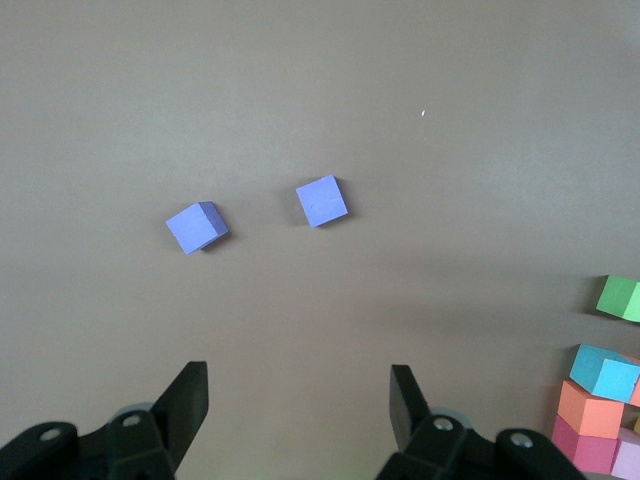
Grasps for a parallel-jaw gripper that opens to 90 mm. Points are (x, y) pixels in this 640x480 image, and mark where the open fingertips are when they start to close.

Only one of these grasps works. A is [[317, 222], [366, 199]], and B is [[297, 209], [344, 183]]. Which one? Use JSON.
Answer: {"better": "B", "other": "finger_hits_object"}

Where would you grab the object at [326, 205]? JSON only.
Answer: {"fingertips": [[298, 210], [346, 190]]}

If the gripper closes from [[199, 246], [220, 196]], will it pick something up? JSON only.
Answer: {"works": false, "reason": "finger_hits_object"}

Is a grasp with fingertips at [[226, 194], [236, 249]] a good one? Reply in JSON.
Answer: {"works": false, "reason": "slips"}

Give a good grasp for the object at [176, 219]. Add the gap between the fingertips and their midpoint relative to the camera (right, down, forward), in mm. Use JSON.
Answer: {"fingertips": [[186, 206], [214, 246]], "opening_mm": 77, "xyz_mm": [-194, -28, 614]}

